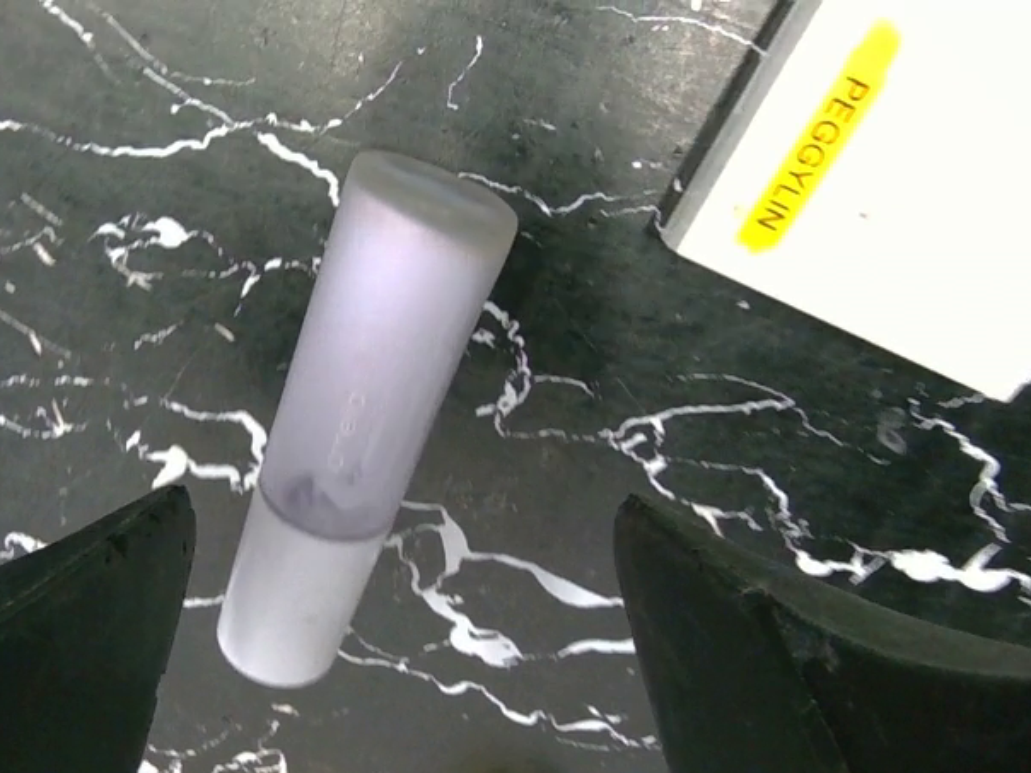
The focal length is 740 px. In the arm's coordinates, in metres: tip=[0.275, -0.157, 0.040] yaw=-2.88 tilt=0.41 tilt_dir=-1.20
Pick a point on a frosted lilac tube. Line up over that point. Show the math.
Frosted lilac tube: at (424, 229)
Where the gripper would land: (401, 504)
Offset right in the picture ≈ 0.004 m
Offset up in the picture ≈ 0.056 m
Picture right, in the arm's axes = (cos(yaw), sin(yaw)) = (cos(-2.88), sin(-2.88)) = (-0.966, -0.259)
Picture up, in the arm's axes = (-sin(yaw), cos(yaw)) = (0.259, -0.966)
Move = offset right · picture right + offset up · picture up = 0.004 · (-0.966, -0.259) + 0.056 · (0.259, -0.966) = (0.011, -0.055) m
Goal = tip + move = (0.275, -0.157) + (0.011, -0.055) = (0.286, -0.212) m
Distance to move = √(0.011² + (-0.055)²) = 0.056 m
Lined up already (within 0.02 m)? 0.056 ≥ 0.02, so no
